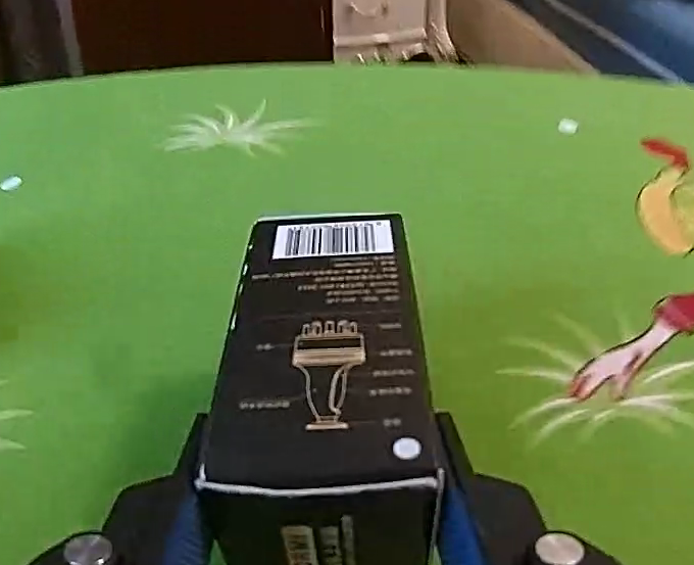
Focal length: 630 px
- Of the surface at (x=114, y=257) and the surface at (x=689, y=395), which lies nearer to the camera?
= surface at (x=689, y=395)
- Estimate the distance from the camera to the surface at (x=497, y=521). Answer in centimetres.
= 8.2
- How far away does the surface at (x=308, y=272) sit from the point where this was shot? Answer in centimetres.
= 13.5
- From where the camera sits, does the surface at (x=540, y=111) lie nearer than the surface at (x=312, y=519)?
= no
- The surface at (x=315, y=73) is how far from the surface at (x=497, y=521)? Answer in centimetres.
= 30.5
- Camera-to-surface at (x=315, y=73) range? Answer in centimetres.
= 34.4
